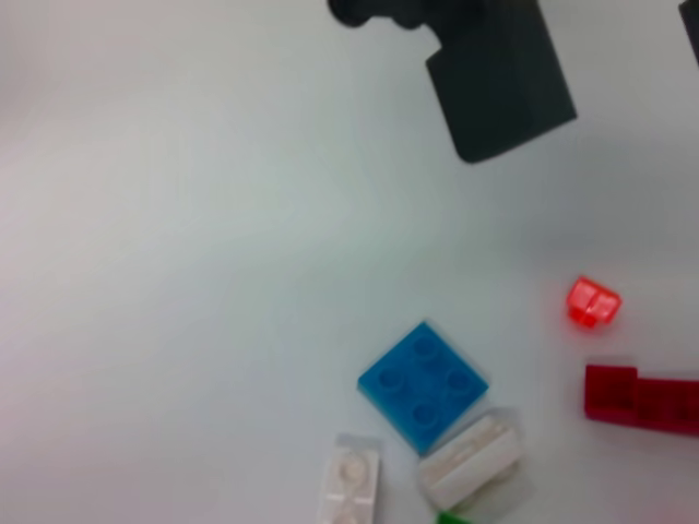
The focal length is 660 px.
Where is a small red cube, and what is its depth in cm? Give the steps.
Pixel: (592, 299)
Endpoints: (567, 294), (614, 317)
Size in pixels = sqrt((614 - 567)**2 + (317 - 294)**2) = 52 px
Physical size ~ 1.7 cm
Depth = focal length * physical size / size in pixels = 660 * 1.7 / 52 = 21.6 cm
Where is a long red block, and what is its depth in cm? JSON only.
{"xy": [641, 397], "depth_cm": 21.5}
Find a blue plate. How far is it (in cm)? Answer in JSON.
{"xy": [423, 384], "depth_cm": 21.7}
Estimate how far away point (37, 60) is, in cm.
29.5
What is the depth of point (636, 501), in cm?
20.9
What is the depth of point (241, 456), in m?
0.22
